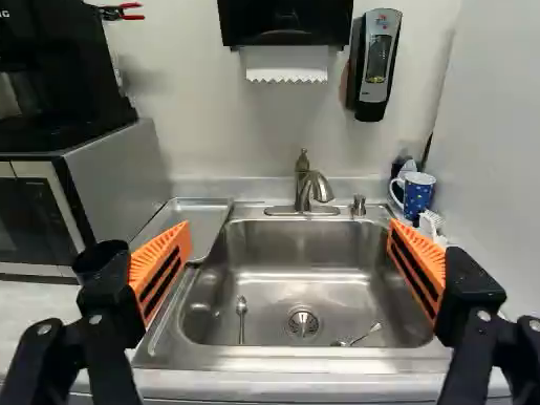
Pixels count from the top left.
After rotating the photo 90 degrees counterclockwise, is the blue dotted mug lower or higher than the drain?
Higher.
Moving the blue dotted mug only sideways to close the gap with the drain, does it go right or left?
Left.
